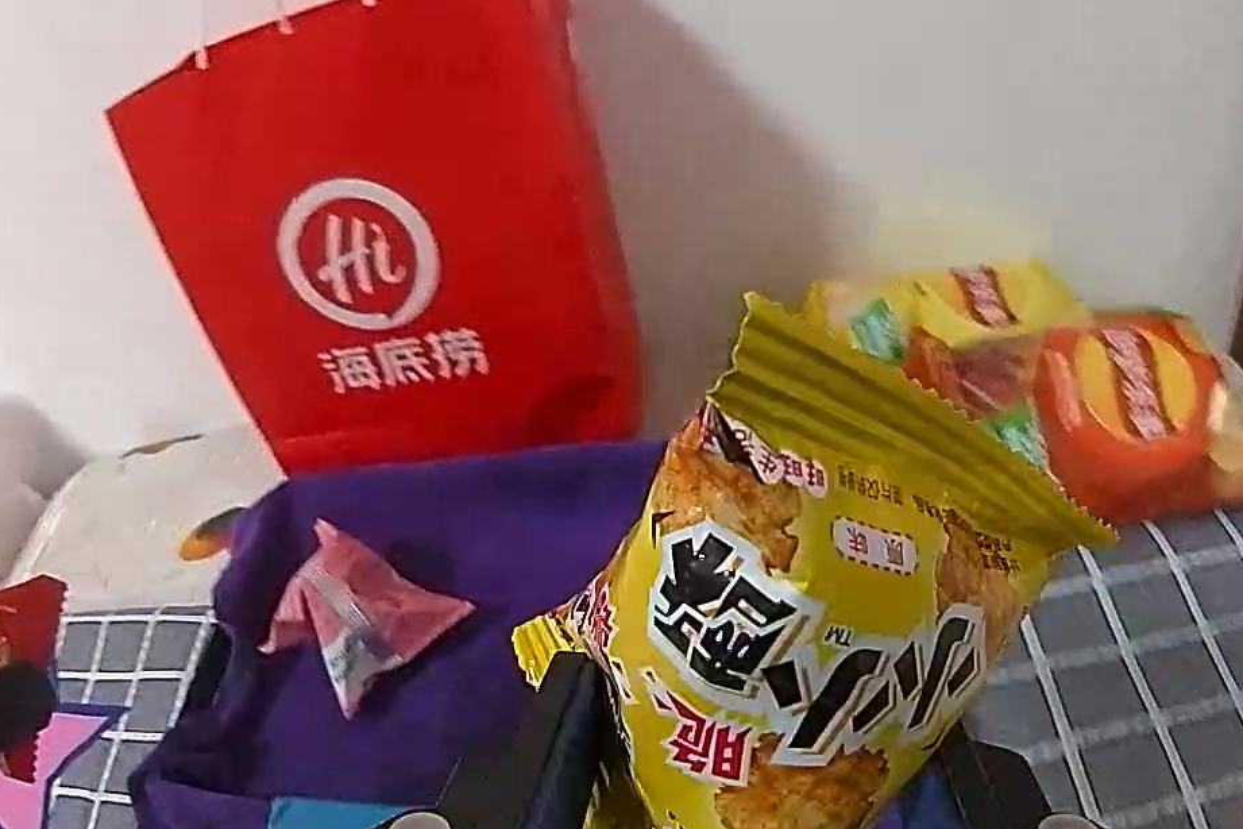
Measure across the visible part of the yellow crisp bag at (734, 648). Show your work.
Actual size ≈ 4.0 cm
Edges: (617, 553), (903, 785)
Apparent size = √((903 − 617)² + (785 − 553)²) = 368 px
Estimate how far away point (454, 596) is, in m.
0.39
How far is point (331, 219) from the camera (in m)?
0.35
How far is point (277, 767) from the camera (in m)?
0.32
